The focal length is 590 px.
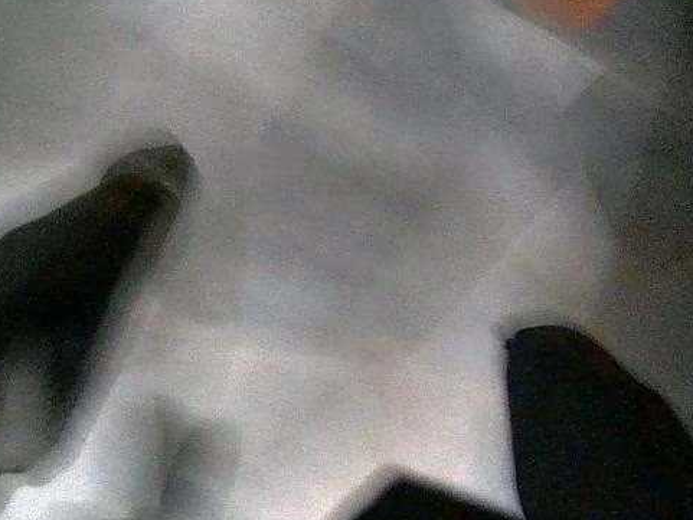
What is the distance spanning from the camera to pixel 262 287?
623 millimetres

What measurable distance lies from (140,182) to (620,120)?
3.059 feet

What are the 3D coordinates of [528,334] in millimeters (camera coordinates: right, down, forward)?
(30, 13, 101)

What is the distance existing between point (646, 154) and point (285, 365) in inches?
24.80

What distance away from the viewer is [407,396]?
643 mm

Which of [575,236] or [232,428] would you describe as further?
[575,236]

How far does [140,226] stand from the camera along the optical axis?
7.6 cm

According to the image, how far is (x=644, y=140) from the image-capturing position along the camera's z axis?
2.912ft

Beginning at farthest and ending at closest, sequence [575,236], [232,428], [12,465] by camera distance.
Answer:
[575,236] > [232,428] > [12,465]

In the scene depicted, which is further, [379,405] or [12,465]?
[379,405]

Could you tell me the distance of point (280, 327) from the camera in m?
0.623

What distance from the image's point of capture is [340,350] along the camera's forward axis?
635mm

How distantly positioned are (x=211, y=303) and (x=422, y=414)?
25.9 cm

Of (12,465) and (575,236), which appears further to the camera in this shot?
(575,236)

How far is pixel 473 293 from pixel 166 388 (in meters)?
0.365

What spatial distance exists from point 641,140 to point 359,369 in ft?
1.884

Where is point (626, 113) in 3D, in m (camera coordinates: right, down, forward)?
(0.409, -0.217, 0.885)

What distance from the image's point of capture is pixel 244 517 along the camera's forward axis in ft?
1.949

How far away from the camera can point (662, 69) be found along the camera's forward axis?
2.844 feet

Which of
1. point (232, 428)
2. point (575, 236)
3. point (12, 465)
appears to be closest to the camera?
point (12, 465)

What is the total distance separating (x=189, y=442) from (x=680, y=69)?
827 mm

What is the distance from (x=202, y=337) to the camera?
59.8cm

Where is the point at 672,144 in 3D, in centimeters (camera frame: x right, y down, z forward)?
(46.7, -16.7, 87.1)
